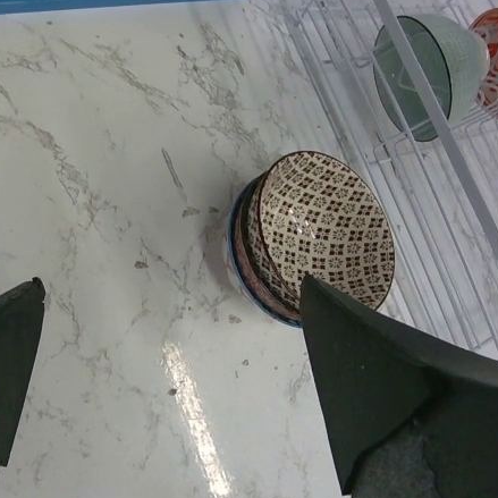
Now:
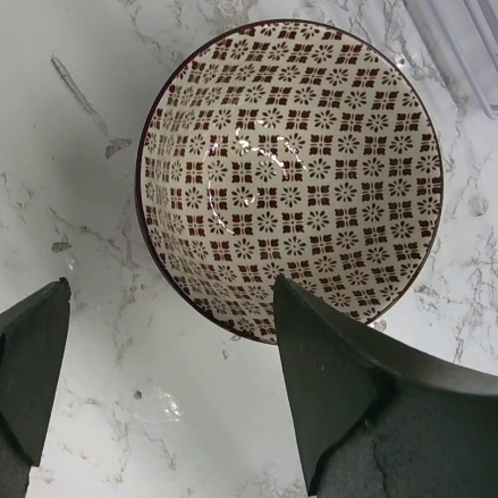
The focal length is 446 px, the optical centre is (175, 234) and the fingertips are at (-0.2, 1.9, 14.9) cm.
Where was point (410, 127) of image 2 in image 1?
[377, 225]
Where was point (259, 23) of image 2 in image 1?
[316, 152]
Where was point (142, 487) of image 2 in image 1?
[159, 477]
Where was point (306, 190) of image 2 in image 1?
[311, 259]
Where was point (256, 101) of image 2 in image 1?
[293, 199]
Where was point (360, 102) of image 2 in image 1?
[351, 210]
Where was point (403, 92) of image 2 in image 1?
[375, 206]
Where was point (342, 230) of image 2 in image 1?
[333, 283]
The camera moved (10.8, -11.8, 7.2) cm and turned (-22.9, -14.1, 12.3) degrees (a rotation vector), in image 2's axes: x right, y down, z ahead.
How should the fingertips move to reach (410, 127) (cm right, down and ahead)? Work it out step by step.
In image 1: (377, 225)
Lens distortion: small
Without the rotation = (377, 225) rotated by (22.9, 14.1, -12.3) degrees = (538, -58)
Disparity in y = -58 − 127 = -185 px
Pixels from centre = -58 − 234 = -292 px
Depth = (focal length × move down − pixels from centre × move ahead) ÷ disparity = (446 × (-11.8) − (-292) × 7.2) ÷ (-185) = (-5262.8 − (-2102.4)) ÷ (-185) = -3160.4 ÷ (-185) = 17.1 cm
Right of the camera = (x − centre x) × depth ÷ focal length = (410 − 175) × 17.1 ÷ 446 = 9.0 cm
Down from the camera = (y − centre y) × depth ÷ focal length = (127 − 234) × 17.1 ÷ 446 = -4.1 cm
From the fingertips = (right, down, depth) − fingertips = (9.0, -4.1, 17.1) − (-0.2, 1.9, 14.9) = (9.2, -6.0, 2.2) cm
If I closed now, would that point be between the fingertips? no
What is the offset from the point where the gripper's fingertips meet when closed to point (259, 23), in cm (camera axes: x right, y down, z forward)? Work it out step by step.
In image 1: (316, 152)
Lens distortion: small
Without the rotation = (316, 152) rotated by (22.9, 14.1, -12.3) degrees = (444, -142)
Disparity in x = 444 − 259 = 185 px
Pixels from centre = 444 − 175 = 269 px
Depth = (focal length × move right − pixels from centre × move ahead) ÷ disparity = (446 × 10.8 − 269 × 7.2) ÷ 185 = (4816.8 − 1936.8) ÷ 185 = 2880 ÷ 185 = 15.6 cm
Right of the camera = (x − centre x) × depth ÷ focal length = (259 − 175) × 15.6 ÷ 446 = 2.9 cm
Down from the camera = (y − centre y) × depth ÷ focal length = (23 − 234) × 15.6 ÷ 446 = -7.4 cm
From the fingertips = (right, down, depth) − fingertips = (2.9, -7.4, 15.6) − (-0.2, 1.9, 14.9) = (3.1, -9.3, 0.7) cm
If I closed now, would that point be between the fingertips? no
